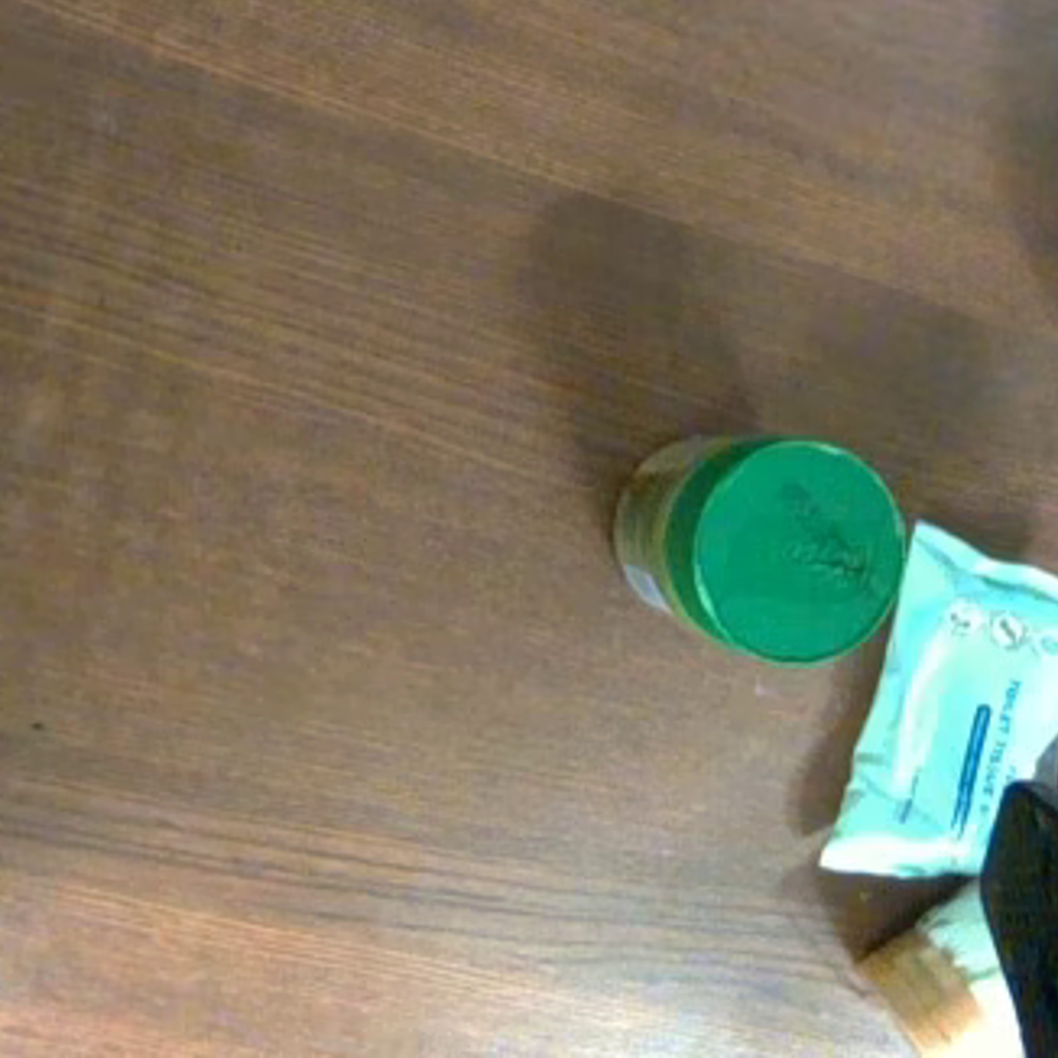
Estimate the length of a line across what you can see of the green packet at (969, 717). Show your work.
Real size ~ 12.2 cm
Opposite edges: (904, 876), (1031, 570)
Size in pixels = sqrt((1031 - 904)**2 + (876 - 570)**2) = 331 px
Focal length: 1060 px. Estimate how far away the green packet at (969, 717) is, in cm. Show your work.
Distance from the camera = focal length * real size / size in pixels = 1060 * 12.2 / 331 = 39.1 cm
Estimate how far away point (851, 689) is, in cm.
40.0
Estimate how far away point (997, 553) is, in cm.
40.7
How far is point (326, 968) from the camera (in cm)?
37.2
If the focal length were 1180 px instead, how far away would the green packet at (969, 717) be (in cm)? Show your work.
Distance from the camera = focal length * real size / size in pixels = 1180 * 12.2 / 331 = 43.5 cm
